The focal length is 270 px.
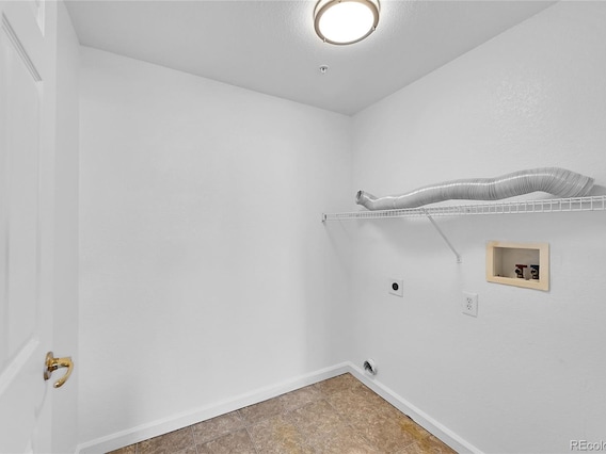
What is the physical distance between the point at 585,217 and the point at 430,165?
854mm

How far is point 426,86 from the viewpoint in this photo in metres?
1.93

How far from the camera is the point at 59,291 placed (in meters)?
1.22

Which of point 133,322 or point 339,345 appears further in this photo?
point 339,345

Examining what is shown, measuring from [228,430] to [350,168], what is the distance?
231cm

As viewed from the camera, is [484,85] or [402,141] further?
[402,141]

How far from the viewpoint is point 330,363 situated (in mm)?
2461

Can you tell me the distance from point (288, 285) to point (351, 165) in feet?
4.23

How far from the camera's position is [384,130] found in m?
2.26

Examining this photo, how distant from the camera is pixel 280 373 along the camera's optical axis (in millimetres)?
2202

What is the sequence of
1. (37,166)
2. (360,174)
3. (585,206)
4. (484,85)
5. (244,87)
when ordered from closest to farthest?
(37,166)
(585,206)
(484,85)
(244,87)
(360,174)

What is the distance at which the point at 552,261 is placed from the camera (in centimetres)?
132

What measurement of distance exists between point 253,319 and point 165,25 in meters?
1.97

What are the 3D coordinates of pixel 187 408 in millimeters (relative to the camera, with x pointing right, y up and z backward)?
(-808, -1266, -1847)

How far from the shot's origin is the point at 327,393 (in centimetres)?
220

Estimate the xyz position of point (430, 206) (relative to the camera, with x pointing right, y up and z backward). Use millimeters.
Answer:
(893, 147, -1901)

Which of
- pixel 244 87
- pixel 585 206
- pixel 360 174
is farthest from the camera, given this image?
pixel 360 174

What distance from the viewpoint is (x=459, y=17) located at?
4.61 feet

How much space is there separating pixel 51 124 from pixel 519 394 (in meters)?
2.29

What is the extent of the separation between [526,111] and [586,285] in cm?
89

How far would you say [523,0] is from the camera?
1310 millimetres

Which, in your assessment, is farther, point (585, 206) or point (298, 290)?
point (298, 290)

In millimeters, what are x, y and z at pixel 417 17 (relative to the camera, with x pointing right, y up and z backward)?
(593, 1088, -1401)
